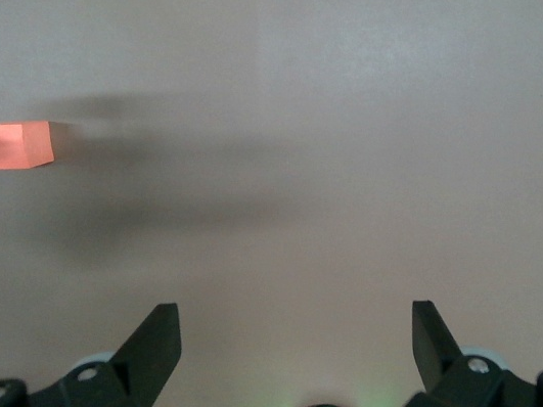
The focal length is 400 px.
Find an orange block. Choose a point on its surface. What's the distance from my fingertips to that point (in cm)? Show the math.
Where the fingertips would meet: pixel (296, 307), depth ≈ 16.4 cm
Orange block: pixel (20, 143), depth ≈ 53.8 cm
Ahead = object depth - fingertip depth = 53.8 - 16.4 = 37.4 cm
Right of the fingertips ≈ -40.4 cm
Down from the fingertips ≈ -8.7 cm
Total distance = sqrt(ahead^2 + right^2 + down^2) = sqrt(37.4^2 + (-40.4)^2 + (-8.7)^2) = 55.7 cm
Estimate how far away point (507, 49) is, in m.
0.608
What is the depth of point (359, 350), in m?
0.699
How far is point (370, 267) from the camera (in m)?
0.670
